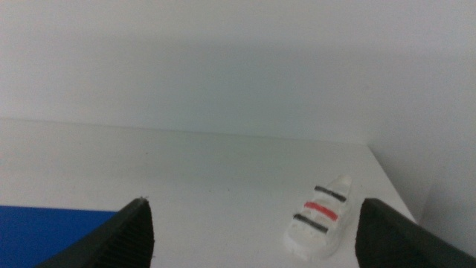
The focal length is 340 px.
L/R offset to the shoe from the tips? 0.087 m to the right.
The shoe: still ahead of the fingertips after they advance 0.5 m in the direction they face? No.
